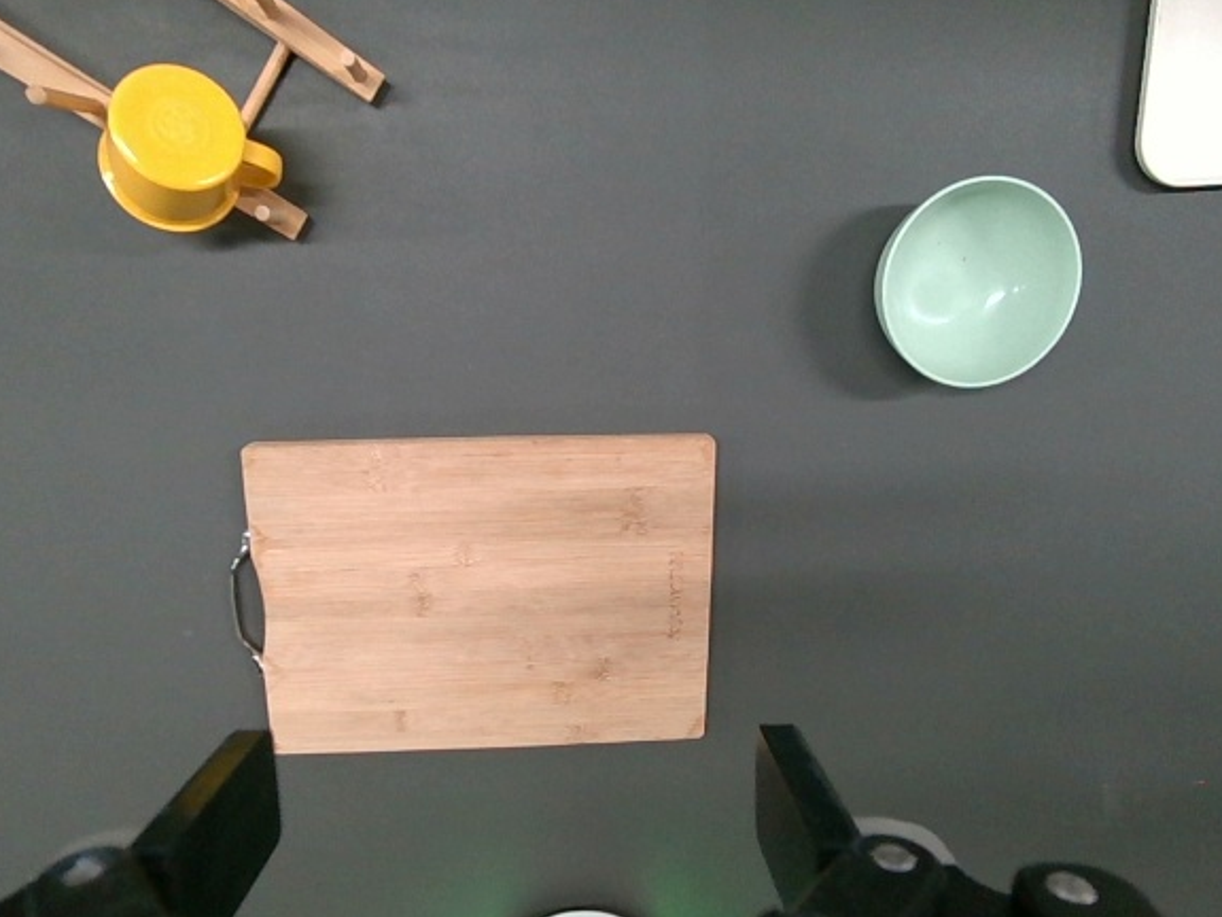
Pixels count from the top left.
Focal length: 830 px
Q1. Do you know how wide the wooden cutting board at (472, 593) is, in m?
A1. About 0.326m, judging by the image.

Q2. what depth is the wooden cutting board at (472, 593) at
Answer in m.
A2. It's about 0.603m away.

